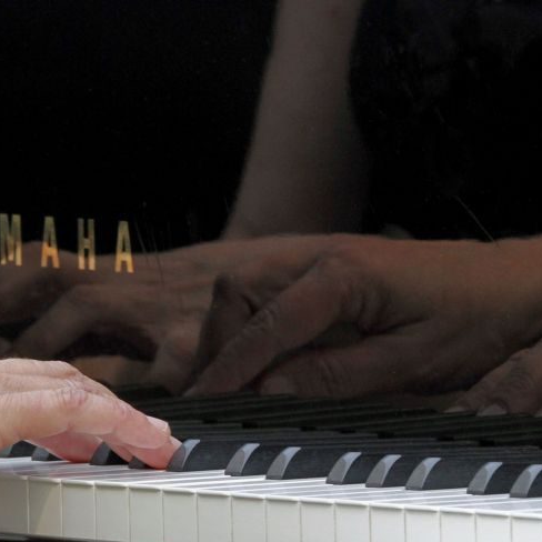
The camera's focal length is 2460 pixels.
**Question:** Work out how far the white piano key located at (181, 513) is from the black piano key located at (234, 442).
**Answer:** 3.0 in

